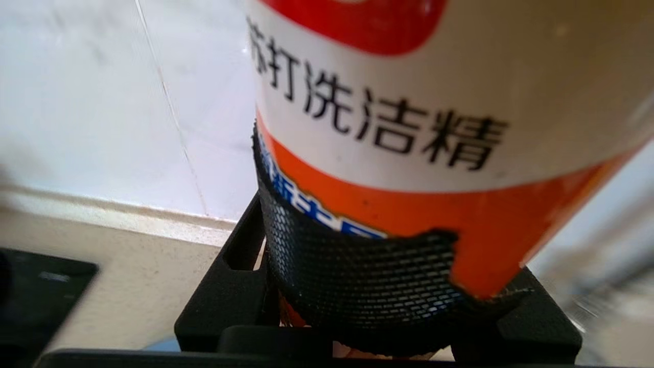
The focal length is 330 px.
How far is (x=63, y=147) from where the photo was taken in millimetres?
368

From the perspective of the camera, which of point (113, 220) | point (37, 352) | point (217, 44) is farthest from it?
point (113, 220)

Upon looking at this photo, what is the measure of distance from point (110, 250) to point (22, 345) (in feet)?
0.400

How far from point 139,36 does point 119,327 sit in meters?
0.300

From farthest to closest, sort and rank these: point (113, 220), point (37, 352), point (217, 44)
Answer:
point (113, 220), point (37, 352), point (217, 44)

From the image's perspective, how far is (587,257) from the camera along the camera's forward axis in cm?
36.8

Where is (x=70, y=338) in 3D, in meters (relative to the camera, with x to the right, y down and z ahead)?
(-0.273, 0.158, 0.349)

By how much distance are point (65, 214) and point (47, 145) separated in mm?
119

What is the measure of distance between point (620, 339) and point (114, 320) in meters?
0.593

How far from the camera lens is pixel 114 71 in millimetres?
290

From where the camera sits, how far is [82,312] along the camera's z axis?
0.367m

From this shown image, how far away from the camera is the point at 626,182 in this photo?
0.973 feet

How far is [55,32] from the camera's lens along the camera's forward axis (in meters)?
0.270

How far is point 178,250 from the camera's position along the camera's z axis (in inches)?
17.15

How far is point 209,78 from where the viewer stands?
0.925 ft

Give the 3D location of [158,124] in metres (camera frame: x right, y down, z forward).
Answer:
(-0.167, -0.063, 0.327)

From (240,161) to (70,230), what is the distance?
279 mm

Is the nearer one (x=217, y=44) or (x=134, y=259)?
(x=217, y=44)

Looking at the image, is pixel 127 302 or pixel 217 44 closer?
pixel 217 44

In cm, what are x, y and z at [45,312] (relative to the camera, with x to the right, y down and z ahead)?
(-31.2, 13.7, 36.4)

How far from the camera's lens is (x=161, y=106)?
1.017ft

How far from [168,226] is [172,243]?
0.085ft

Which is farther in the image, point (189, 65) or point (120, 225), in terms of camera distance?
point (120, 225)
